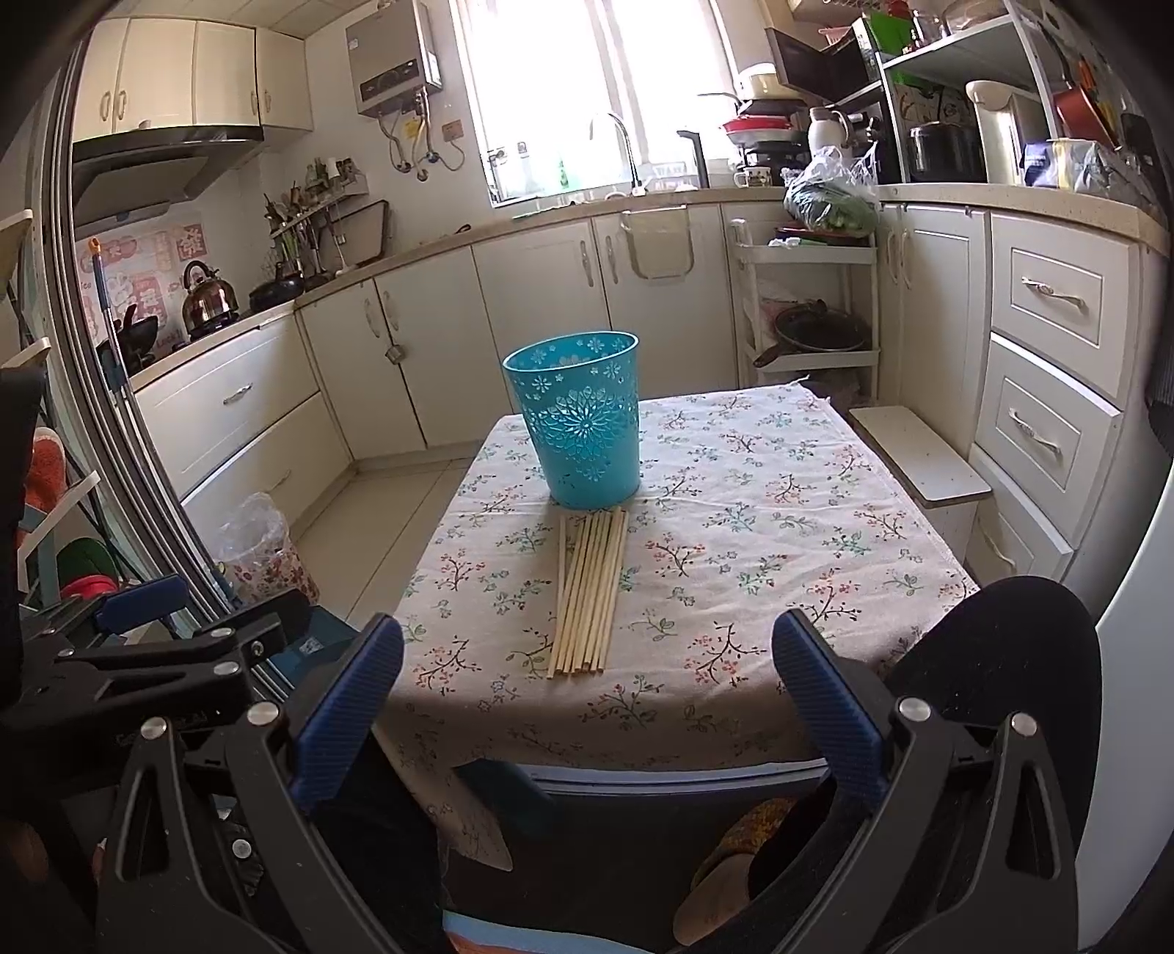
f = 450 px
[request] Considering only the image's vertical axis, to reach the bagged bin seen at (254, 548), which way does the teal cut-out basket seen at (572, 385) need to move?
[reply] down
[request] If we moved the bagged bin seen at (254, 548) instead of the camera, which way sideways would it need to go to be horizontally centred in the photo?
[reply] right
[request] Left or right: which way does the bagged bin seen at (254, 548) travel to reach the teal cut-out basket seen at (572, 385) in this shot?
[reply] right
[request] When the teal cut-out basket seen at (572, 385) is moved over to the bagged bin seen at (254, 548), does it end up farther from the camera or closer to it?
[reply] farther
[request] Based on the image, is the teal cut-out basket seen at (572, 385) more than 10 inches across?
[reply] No
